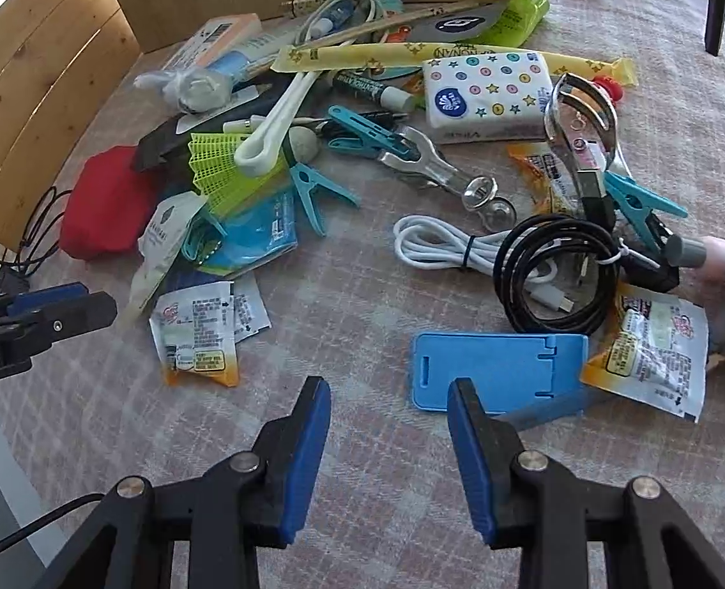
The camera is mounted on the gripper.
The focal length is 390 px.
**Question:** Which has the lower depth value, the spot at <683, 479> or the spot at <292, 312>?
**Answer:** The spot at <683, 479>.

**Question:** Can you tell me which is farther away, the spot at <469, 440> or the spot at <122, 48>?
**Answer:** The spot at <122, 48>.

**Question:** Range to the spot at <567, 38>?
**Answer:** Roughly 21.5 cm.

